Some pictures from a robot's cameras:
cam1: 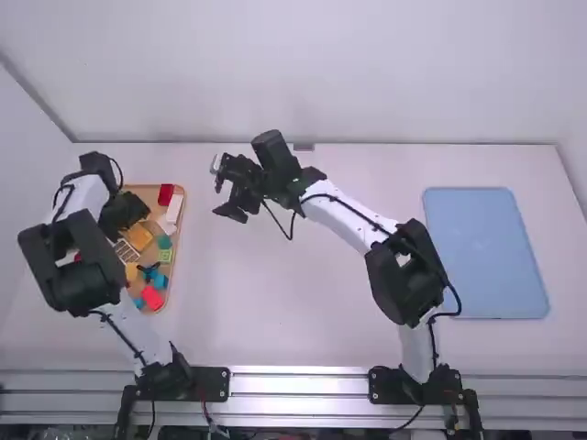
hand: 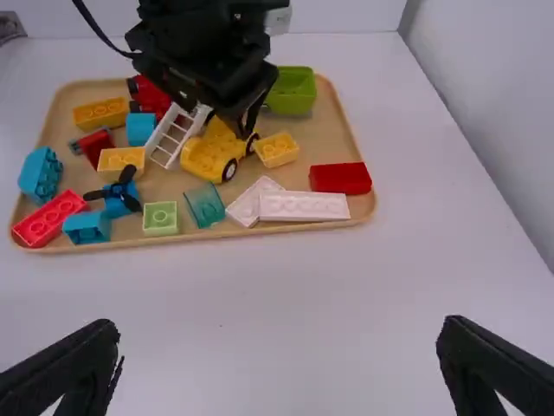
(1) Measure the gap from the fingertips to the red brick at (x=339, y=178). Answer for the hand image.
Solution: The separation between the fingertips and the red brick at (x=339, y=178) measures 30.2 cm.
